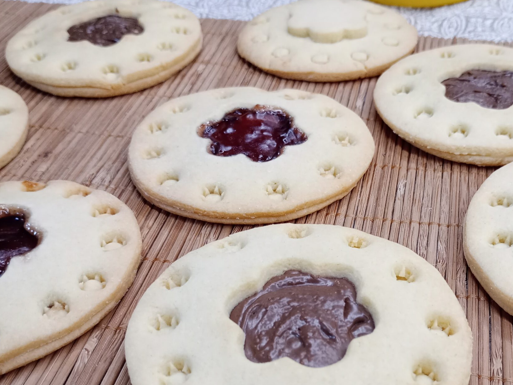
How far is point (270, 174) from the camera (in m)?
0.219
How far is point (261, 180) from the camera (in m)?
0.219
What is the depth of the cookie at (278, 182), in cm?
22.3
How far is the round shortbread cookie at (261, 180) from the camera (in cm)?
22.3
